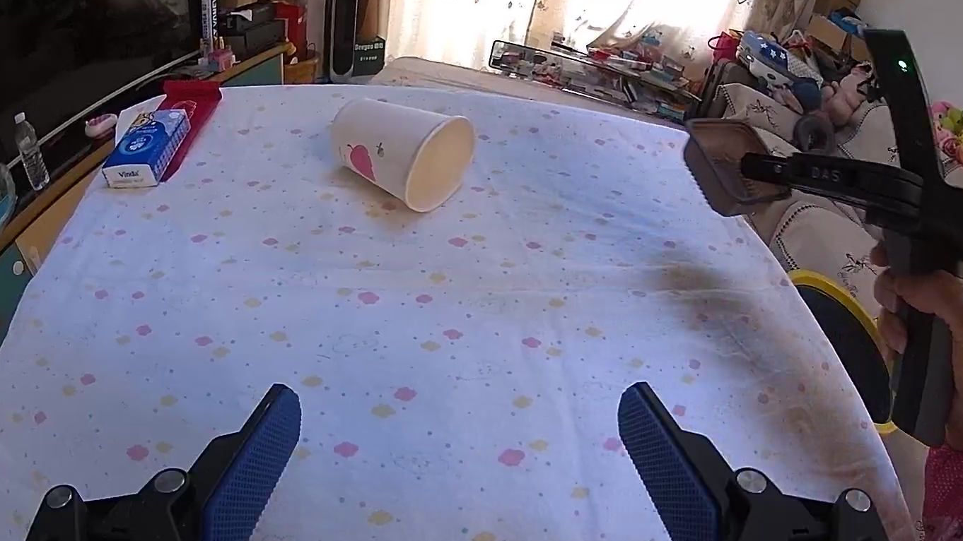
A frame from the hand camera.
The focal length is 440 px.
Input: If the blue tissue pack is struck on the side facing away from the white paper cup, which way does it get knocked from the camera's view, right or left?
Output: Right
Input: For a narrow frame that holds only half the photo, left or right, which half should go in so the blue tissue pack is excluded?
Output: Right
